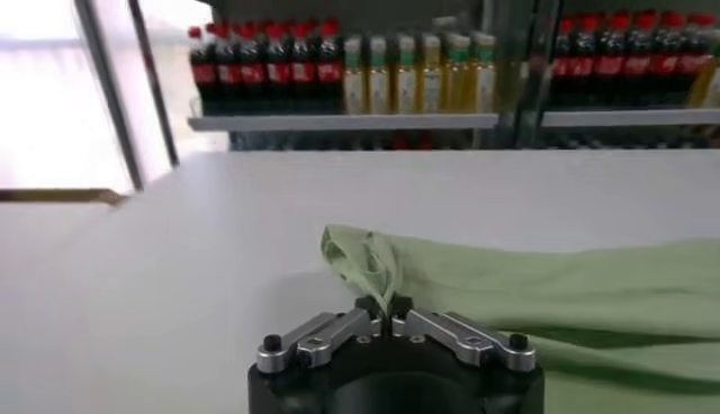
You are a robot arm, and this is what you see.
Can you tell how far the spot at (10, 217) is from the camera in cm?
~39.9 centimetres

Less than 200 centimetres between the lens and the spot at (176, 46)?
Yes

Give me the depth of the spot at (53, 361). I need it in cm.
~23.5 centimetres

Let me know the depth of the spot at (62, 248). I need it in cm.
~34.6 centimetres

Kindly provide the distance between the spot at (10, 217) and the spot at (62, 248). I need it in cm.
~11.5 centimetres

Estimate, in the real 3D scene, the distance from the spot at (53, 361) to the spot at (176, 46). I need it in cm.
~165.4 centimetres

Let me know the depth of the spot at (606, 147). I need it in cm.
~114.3 centimetres

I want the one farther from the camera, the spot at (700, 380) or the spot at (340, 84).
The spot at (340, 84)

